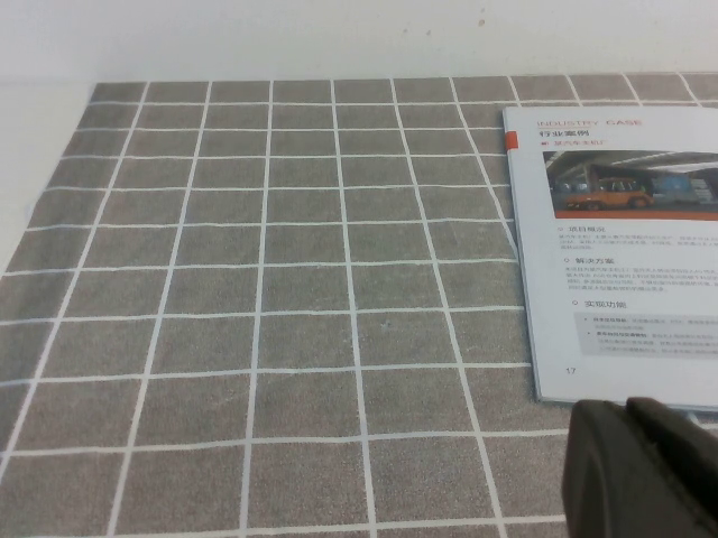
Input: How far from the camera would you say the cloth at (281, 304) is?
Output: Close to 0.369 metres.
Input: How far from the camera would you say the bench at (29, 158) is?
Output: Close to 0.483 metres.
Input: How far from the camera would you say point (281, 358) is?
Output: Close to 0.338 metres.
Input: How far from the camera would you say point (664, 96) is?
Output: Close to 0.586 metres.
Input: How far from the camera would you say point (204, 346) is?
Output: Close to 0.342 metres.
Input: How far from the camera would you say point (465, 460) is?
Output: Close to 0.293 metres.
